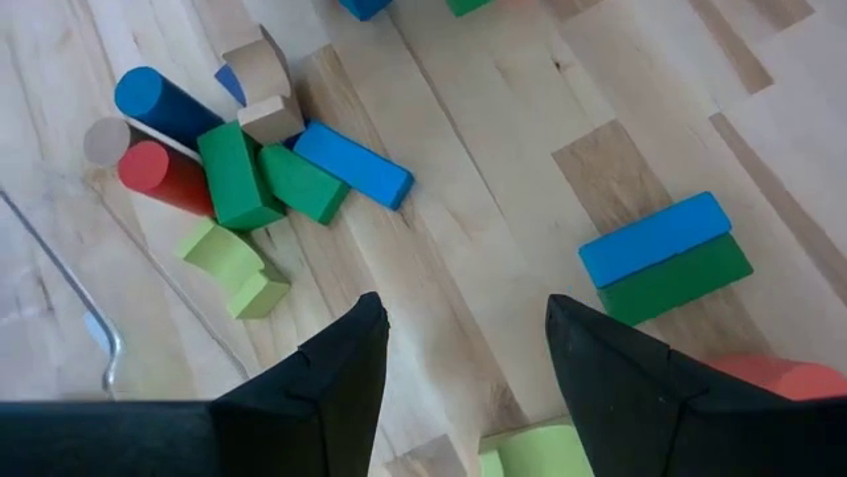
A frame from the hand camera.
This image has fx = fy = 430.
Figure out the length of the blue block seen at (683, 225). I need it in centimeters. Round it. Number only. 8
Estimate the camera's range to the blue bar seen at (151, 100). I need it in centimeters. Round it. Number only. 24
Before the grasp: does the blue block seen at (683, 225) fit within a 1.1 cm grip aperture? no
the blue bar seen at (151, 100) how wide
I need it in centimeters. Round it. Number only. 3
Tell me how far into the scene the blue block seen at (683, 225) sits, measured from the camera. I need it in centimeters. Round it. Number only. 23
